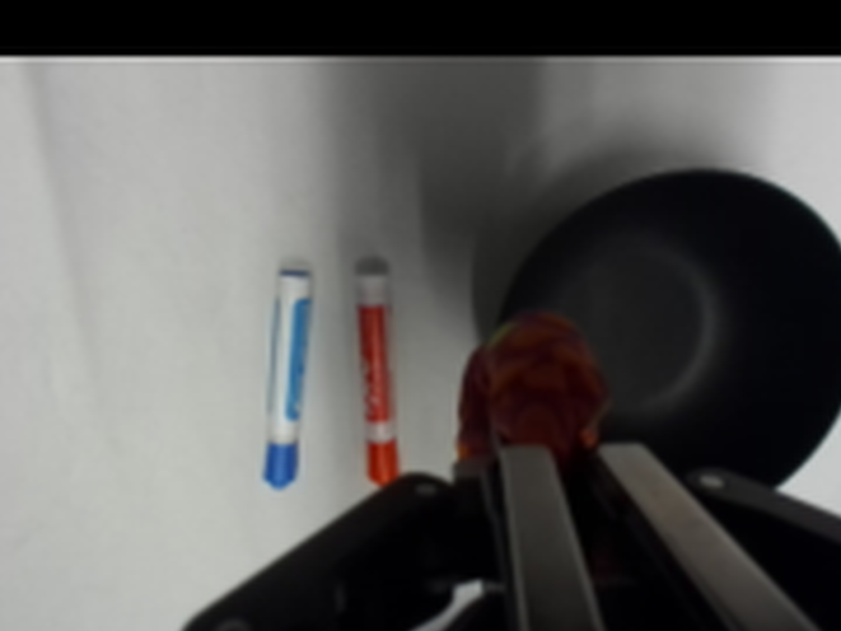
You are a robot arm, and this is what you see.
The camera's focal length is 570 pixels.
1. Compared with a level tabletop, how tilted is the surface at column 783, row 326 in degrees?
63
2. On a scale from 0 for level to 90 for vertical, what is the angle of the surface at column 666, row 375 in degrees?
4
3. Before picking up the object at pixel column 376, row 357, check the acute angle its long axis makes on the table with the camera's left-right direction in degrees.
86
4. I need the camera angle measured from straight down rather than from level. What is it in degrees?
11
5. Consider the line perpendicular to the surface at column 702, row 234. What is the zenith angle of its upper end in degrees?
59
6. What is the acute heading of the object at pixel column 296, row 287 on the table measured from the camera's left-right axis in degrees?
82
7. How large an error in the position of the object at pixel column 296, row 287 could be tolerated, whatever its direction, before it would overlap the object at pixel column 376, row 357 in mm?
25
